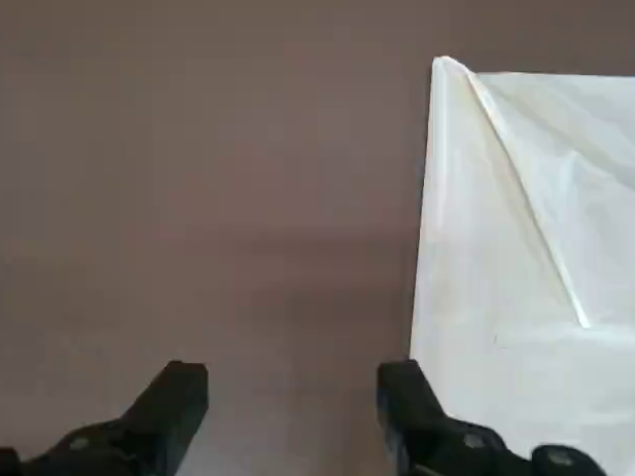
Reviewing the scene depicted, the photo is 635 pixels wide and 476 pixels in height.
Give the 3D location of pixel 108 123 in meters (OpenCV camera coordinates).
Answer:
(-0.298, -0.163, 0.568)

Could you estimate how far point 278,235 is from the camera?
22.89 inches

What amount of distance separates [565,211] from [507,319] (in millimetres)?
178

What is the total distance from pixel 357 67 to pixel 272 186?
20.1 cm

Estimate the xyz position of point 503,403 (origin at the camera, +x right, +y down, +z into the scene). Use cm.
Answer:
(29.3, 26.1, 61.5)

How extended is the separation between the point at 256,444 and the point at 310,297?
0.261 metres

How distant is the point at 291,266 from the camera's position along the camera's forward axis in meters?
0.588

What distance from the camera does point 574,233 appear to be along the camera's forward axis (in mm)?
571

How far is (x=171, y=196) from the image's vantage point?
576 millimetres

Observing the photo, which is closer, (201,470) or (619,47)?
(619,47)

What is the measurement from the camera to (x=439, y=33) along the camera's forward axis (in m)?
0.536

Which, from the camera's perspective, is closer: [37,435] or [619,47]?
[619,47]

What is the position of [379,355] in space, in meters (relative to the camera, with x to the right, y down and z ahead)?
(0.094, 0.180, 0.606)

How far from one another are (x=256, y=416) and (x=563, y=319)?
496 mm

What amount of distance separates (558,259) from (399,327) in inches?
9.94

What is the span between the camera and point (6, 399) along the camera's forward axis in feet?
2.038

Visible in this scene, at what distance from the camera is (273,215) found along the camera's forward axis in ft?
1.893

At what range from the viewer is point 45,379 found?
2.027 ft

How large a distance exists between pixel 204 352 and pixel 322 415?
0.692ft

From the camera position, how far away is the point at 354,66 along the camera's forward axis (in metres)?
0.544
